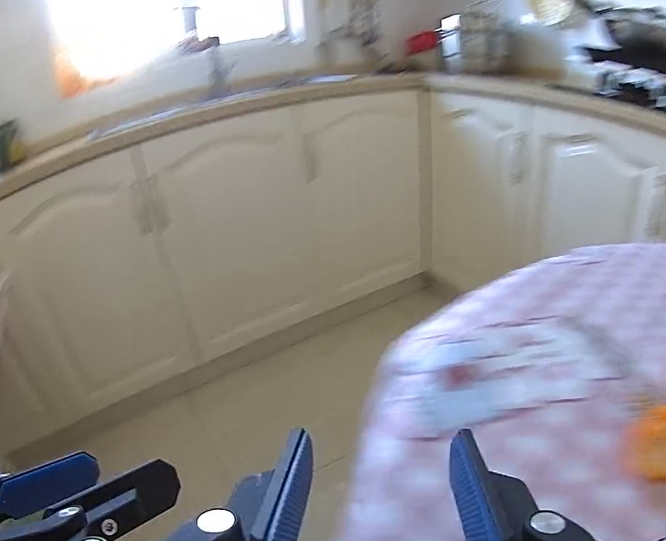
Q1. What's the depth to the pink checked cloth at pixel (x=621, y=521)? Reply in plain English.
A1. It's 0.127 m away.

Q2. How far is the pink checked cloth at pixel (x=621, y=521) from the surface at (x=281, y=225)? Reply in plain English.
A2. Roughly 1.155 m in a straight line.

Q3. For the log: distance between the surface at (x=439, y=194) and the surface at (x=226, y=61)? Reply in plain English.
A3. I get 0.931 m.

